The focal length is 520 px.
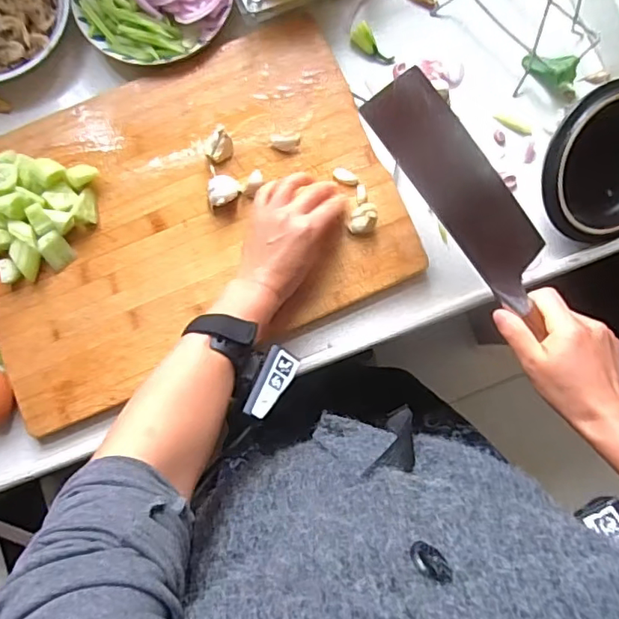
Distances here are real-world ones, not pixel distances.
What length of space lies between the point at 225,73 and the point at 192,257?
20.3 cm

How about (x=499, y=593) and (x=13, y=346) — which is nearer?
(x=499, y=593)

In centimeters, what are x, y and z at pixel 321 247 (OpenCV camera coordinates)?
(1.1, -6.2, 51.4)

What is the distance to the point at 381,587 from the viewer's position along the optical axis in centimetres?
22.9

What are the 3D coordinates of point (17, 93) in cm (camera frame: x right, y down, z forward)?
(-32.1, -23.8, 54.0)

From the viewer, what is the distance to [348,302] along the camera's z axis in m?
0.542

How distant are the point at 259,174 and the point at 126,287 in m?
0.181

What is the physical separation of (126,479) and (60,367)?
0.257 meters

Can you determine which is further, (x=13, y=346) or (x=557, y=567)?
(x=13, y=346)

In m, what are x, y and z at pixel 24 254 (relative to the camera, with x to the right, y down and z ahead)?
(-0.283, -0.055, 0.498)

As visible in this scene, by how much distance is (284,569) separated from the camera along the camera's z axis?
23.5 centimetres

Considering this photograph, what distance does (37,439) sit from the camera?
1.702 feet

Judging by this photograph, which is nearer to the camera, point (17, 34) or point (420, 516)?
point (420, 516)

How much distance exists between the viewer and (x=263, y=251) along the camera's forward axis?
482 millimetres

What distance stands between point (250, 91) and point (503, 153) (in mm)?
281

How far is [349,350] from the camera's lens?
0.550 metres

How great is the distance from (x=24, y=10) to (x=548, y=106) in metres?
0.571

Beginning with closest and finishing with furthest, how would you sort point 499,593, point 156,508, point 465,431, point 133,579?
point 499,593 < point 133,579 < point 156,508 < point 465,431

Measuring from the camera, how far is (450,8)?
575 millimetres

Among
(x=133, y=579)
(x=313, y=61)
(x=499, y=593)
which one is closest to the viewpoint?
(x=499, y=593)

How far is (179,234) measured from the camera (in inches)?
20.86

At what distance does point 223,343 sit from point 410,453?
17.1 cm

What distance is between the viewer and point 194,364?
39.6 centimetres
